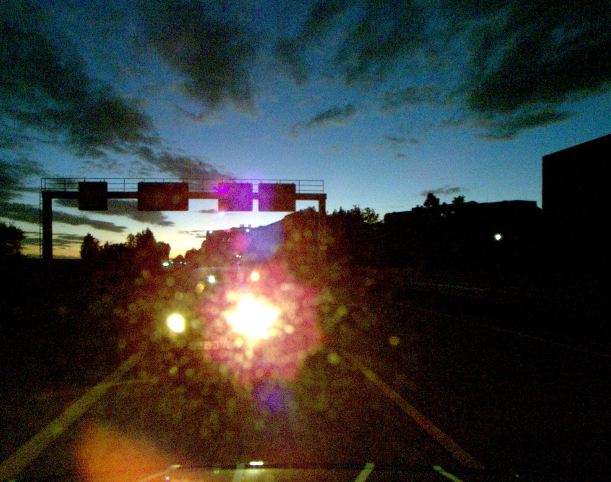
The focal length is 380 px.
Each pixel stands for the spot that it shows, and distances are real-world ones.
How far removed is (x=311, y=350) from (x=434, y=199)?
62.9 metres

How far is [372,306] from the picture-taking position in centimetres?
1369

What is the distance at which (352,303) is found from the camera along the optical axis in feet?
47.8

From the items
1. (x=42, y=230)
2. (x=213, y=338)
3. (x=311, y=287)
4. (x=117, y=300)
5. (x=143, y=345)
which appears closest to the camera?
(x=213, y=338)

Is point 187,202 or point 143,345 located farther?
point 187,202

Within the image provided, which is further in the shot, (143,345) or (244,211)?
(244,211)

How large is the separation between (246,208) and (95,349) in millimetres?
24022

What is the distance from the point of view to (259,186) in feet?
101

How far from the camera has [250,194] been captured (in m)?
29.9

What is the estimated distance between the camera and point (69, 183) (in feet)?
88.9

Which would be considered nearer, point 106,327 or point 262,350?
point 262,350

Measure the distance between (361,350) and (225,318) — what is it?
2928 millimetres

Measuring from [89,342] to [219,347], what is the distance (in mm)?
4566

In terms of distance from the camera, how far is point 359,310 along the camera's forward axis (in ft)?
41.4

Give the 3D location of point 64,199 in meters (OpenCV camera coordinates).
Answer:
(-18.53, -3.34, 27.43)

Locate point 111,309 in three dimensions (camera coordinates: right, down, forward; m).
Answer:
(-7.58, 2.67, 13.88)

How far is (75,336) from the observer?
330 inches

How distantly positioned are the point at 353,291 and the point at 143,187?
750 inches

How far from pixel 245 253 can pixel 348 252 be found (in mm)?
40558

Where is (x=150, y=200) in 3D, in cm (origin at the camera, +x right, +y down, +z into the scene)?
(-1222, -331, 2905)

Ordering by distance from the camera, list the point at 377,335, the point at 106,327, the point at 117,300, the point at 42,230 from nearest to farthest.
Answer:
the point at 377,335 < the point at 106,327 < the point at 117,300 < the point at 42,230

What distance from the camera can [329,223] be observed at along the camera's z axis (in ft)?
198

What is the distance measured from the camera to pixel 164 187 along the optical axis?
28967 mm
